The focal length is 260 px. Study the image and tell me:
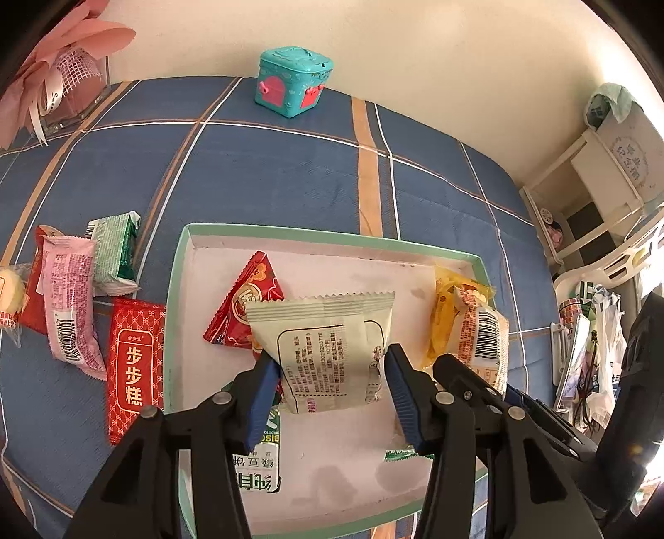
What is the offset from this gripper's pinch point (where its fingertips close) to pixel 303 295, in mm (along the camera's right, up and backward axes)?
(-21, 26, -71)

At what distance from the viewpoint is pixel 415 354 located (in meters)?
0.21

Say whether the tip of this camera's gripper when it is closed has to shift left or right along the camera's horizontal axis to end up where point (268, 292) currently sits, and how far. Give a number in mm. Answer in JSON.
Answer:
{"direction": "left", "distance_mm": 39}

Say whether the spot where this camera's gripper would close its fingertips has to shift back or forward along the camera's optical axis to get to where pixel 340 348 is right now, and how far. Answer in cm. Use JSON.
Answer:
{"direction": "back", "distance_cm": 2.3}

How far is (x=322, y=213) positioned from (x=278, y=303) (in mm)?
152

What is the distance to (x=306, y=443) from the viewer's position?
0.16 metres

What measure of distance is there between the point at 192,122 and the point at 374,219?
9.95 inches

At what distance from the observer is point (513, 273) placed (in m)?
0.32

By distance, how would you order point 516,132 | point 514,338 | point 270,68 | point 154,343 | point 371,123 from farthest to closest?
point 516,132, point 371,123, point 514,338, point 270,68, point 154,343

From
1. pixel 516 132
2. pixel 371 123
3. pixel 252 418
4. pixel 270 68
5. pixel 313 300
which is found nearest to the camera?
pixel 252 418

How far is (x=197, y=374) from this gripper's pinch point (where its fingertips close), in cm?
10.1

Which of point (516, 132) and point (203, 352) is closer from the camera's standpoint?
point (203, 352)

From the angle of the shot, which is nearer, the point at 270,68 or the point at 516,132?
the point at 270,68

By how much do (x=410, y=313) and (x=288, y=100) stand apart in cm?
29.0

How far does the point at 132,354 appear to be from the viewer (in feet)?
0.44

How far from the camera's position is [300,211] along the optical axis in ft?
0.76

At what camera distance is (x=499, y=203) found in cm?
38.0

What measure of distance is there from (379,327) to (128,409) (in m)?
0.18

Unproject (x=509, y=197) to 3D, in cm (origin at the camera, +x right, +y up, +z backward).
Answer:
(37.3, 18.0, -41.3)

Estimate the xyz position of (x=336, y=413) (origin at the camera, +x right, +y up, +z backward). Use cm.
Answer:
(0.4, -9.7, -17.5)

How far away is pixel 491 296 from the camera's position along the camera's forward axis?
20.4 centimetres

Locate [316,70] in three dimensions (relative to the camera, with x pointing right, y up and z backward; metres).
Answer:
(-0.018, 0.257, -0.226)

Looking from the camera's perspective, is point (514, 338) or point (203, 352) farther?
point (514, 338)

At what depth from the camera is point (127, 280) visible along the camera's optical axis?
14.7cm

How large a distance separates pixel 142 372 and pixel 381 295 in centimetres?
16.5

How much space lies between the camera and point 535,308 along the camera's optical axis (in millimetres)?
312

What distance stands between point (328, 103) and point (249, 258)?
11.67 inches
